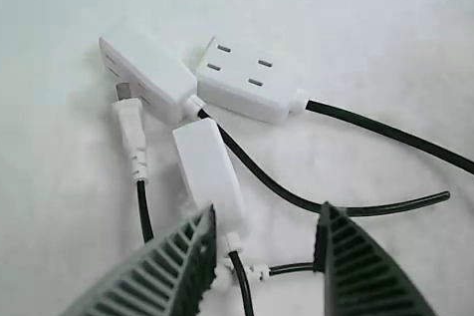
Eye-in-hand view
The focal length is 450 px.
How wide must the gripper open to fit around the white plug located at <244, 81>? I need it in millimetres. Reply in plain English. The true width of the white plug located at <244, 81> is 29 millimetres.
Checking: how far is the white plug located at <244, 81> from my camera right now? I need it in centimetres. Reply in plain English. From the lens, the white plug located at <244, 81> is about 19.1 centimetres away.
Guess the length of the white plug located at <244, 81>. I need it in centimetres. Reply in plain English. Measured along its longest side, the white plug located at <244, 81> is about 4.8 centimetres.
